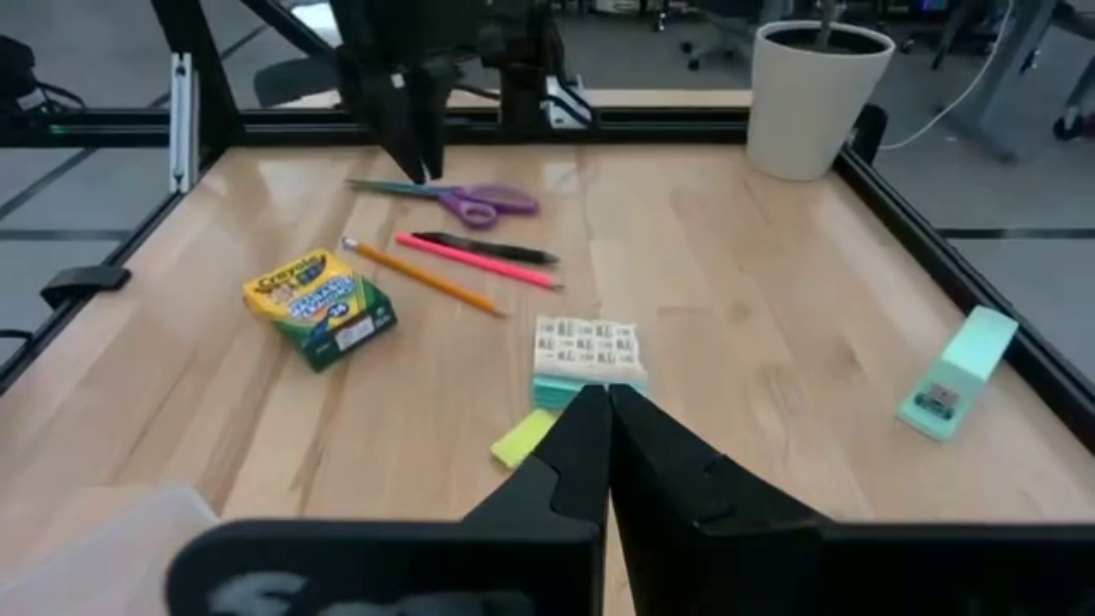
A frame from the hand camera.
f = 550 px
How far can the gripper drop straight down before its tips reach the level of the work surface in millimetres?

The drop is 208 mm.

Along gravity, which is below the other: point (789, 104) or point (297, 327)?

Point (297, 327) is lower.

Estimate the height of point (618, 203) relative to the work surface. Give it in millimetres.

Its height is 0 mm.

